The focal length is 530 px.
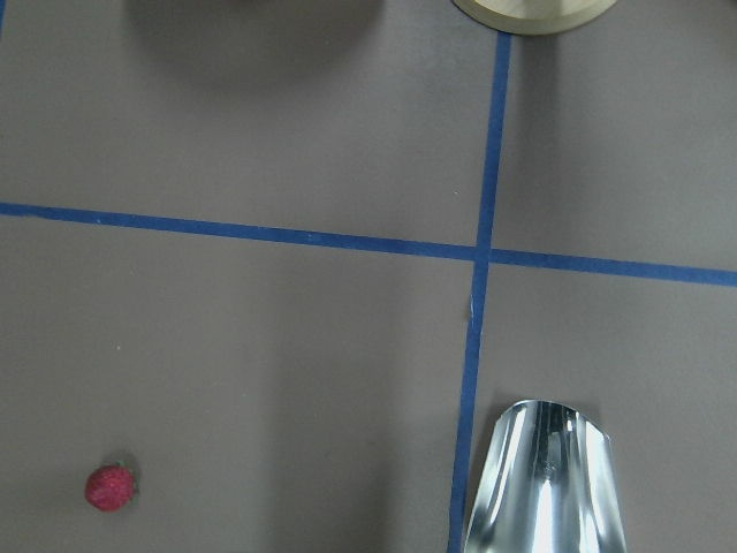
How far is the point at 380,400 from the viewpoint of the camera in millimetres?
370

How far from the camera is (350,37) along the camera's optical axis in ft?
1.273

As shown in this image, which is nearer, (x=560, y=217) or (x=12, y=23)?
(x=560, y=217)

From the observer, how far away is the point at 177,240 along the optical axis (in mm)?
396

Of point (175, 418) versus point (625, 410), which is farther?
point (175, 418)

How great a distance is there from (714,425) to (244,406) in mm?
315

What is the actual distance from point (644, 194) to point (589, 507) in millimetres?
207

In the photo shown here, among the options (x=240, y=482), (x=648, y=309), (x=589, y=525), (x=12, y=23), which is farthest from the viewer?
(x=12, y=23)

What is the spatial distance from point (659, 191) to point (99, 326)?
0.410 metres

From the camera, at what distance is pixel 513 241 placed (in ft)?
1.200

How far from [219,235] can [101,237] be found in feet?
0.305

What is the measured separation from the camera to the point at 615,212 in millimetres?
359

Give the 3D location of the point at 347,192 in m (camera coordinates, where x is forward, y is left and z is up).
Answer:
(0.382, 0.016, 0.059)

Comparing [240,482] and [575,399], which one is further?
[240,482]

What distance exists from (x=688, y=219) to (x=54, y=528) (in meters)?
0.501

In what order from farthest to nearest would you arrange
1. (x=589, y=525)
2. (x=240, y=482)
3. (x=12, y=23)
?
(x=12, y=23)
(x=240, y=482)
(x=589, y=525)

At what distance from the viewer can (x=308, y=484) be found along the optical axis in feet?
1.224

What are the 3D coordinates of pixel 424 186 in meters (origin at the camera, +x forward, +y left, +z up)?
(0.375, -0.038, 0.063)

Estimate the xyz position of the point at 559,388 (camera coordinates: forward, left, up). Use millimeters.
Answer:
(356, -126, -76)

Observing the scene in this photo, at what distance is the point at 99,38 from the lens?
41.3 cm

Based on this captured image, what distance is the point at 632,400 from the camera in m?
0.350

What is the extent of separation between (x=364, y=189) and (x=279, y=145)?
0.072 meters

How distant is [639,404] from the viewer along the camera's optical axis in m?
0.349
